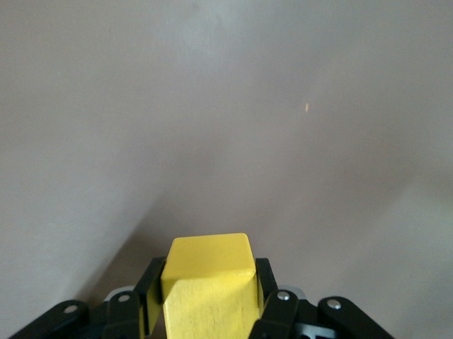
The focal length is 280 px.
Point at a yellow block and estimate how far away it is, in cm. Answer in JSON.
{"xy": [208, 278], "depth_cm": 12.8}
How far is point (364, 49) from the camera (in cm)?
37.9
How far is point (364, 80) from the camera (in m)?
0.391
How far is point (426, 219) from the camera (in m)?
0.476
